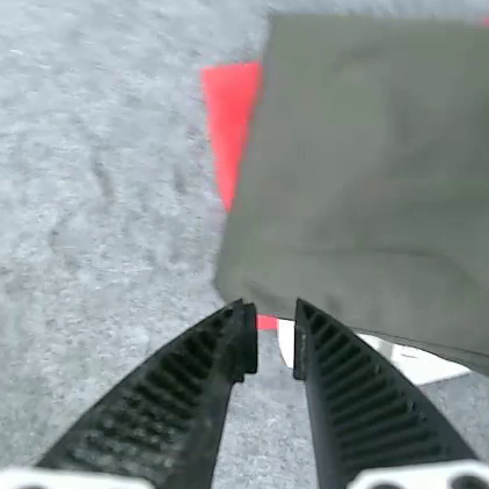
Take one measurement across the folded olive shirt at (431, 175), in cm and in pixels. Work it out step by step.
Actual size ≈ 16.2 cm
Opposite edges: (389, 339), (472, 23)
Apparent size = √((472 - 389)² + (339 - 23)²) = 327 px
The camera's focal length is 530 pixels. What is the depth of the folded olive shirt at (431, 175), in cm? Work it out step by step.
Distance = focal length · actual size / apparent size = 530 · 16.2 / 327 = 26.3 cm
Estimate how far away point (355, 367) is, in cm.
11.1
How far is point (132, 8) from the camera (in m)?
0.293
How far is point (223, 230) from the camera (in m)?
0.287
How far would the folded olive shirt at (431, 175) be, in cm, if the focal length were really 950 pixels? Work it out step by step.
Distance = focal length · actual size / apparent size = 950 · 16.2 / 327 = 47.1 cm
